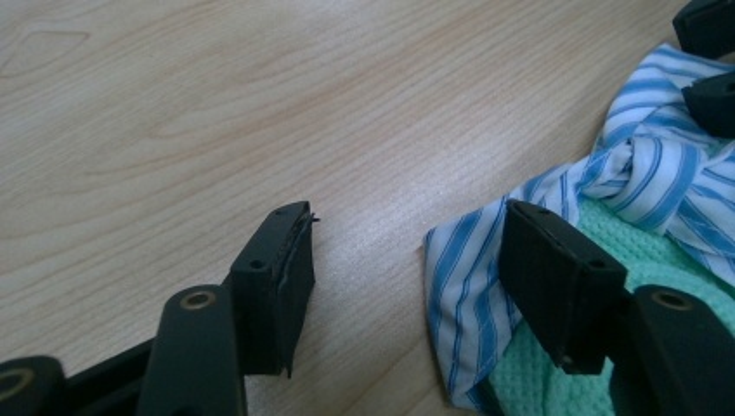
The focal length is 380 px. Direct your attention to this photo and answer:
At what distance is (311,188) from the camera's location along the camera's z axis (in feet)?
0.387

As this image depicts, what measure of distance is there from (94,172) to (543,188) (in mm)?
133

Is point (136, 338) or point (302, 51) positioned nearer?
point (136, 338)

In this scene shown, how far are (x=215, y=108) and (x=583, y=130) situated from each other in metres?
0.126

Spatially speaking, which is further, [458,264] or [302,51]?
[302,51]

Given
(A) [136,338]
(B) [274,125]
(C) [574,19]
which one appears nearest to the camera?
(A) [136,338]

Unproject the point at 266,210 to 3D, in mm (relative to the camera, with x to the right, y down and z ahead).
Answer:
(-31, 1, 115)

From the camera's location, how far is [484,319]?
0.309 ft

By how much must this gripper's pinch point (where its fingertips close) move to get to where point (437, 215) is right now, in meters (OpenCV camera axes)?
(0.012, -0.005, 0.004)

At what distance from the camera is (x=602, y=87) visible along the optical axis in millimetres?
136

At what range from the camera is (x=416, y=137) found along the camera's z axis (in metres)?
0.126

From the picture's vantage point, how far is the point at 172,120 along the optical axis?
12.3 centimetres

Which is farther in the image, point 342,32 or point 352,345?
point 342,32

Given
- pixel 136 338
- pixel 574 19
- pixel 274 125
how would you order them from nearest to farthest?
1. pixel 136 338
2. pixel 274 125
3. pixel 574 19

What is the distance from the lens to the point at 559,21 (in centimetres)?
14.5

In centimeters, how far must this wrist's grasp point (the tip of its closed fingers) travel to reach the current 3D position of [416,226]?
0.6

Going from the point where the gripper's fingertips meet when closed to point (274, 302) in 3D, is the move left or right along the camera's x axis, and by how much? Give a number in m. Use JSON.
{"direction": "left", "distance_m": 0.026}

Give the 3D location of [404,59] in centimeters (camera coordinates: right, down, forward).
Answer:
(1.3, -5.4, 13.6)

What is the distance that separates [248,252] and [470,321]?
59mm

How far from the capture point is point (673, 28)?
0.147 m

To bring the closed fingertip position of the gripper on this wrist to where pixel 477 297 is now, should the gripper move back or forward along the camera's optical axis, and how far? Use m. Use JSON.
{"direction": "back", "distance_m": 0.018}

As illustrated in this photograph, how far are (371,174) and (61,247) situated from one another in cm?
9.4

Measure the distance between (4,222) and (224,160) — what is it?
0.212 ft

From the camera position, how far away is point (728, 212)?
0.320 feet

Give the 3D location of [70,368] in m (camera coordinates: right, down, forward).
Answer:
(-0.078, 0.042, 0.098)

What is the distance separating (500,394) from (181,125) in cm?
12.3

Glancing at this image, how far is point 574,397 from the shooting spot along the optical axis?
0.246 ft
